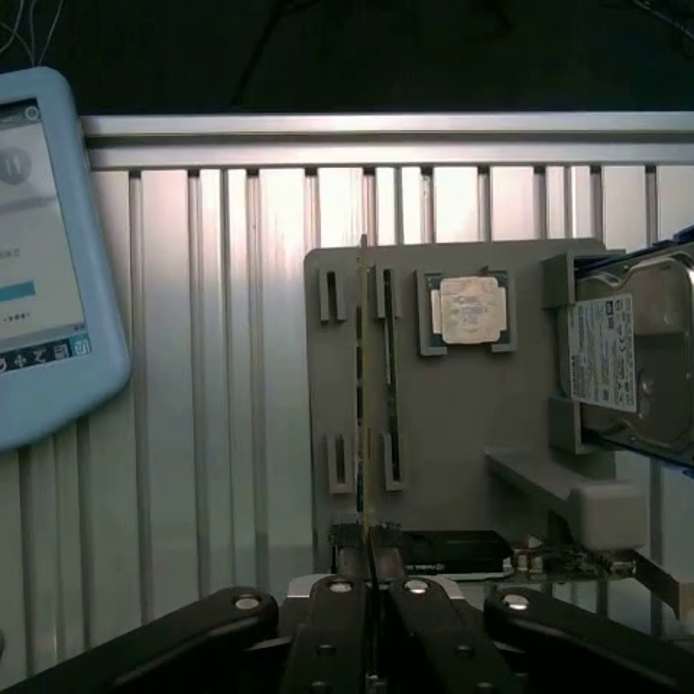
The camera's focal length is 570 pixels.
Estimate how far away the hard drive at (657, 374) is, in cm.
28.0
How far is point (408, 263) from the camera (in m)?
0.380
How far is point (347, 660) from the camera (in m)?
0.080
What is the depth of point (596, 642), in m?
0.086
